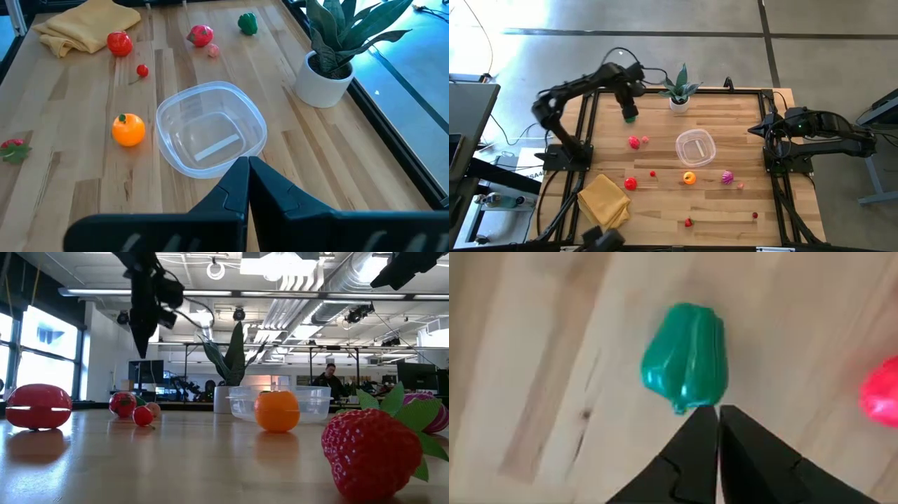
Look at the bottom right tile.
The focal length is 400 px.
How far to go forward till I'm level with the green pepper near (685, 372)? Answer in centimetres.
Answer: ~9.4 cm.
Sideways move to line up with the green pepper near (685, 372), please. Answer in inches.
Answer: Left 0.5 in.
